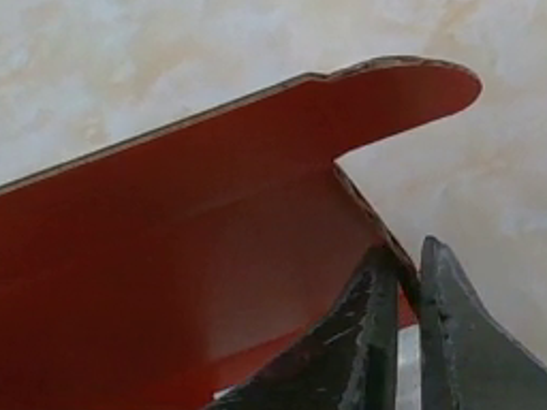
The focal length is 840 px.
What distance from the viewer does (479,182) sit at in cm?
22.3

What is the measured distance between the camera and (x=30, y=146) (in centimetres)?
27.6

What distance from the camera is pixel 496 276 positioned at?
0.215 metres

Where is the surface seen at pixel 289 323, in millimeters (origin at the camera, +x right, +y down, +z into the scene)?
(4, 27, 194)

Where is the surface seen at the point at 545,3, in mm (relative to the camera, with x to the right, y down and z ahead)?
(78, -58, 230)

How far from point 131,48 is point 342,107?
0.507 ft

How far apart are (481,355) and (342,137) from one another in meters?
0.055

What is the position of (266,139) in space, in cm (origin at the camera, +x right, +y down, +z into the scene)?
(-0.1, -1.1, 13.9)

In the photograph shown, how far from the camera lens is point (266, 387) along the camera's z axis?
0.088 m

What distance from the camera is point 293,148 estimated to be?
0.464 feet

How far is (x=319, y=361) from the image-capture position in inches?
3.74

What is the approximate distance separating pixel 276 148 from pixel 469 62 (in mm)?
112

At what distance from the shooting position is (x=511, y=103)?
0.226 m

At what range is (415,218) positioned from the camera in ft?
0.746

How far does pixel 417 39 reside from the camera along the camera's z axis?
0.241m
